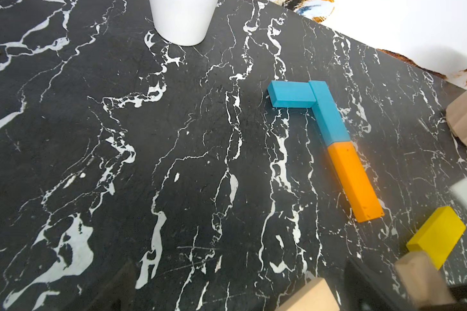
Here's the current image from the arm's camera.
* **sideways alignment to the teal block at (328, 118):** Right: 11 cm
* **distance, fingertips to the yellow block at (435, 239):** 26 cm
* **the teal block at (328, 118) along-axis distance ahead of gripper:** 20 cm
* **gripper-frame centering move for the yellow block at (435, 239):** Right: 22 cm, down: 11 cm
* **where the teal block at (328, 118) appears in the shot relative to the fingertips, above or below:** Above
